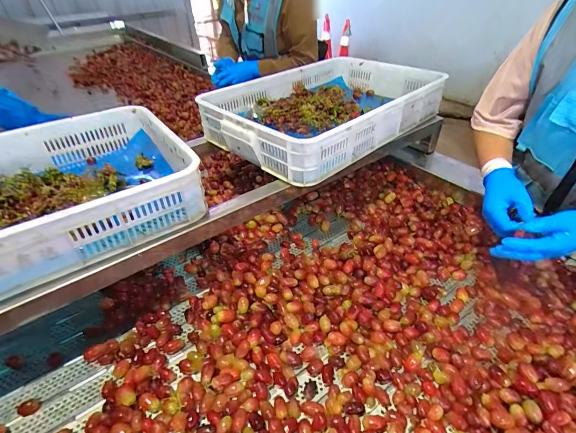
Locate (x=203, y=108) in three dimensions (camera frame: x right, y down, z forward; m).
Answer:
(-0.203, -0.261, 0.795)

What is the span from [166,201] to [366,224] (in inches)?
19.42

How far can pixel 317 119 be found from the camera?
886 mm

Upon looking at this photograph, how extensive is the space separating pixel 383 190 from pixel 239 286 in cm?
48.8

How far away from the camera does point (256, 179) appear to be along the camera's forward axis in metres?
0.973

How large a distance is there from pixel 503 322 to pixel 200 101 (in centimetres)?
79.5

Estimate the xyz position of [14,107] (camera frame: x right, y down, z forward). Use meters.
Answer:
(-0.949, -0.380, 1.144)

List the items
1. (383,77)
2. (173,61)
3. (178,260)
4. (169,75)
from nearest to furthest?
1. (178,260)
2. (383,77)
3. (169,75)
4. (173,61)

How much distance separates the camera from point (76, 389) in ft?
1.744

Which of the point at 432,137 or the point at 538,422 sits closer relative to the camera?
the point at 538,422

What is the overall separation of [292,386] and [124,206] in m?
0.379

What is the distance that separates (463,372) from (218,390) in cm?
38.4

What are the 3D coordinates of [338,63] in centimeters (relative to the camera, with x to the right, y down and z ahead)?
(17.7, -53.3, 115.2)

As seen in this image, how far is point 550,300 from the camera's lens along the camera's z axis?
0.611 m

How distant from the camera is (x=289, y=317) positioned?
60.2 centimetres

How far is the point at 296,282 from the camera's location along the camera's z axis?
0.661 meters

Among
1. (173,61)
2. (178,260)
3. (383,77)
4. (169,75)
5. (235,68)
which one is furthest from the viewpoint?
(173,61)

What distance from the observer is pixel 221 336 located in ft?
1.918

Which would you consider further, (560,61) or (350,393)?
(560,61)

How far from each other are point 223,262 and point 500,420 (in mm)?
547

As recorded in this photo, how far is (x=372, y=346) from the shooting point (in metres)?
0.559

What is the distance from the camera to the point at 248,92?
917mm

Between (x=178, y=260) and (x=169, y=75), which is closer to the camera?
(x=178, y=260)
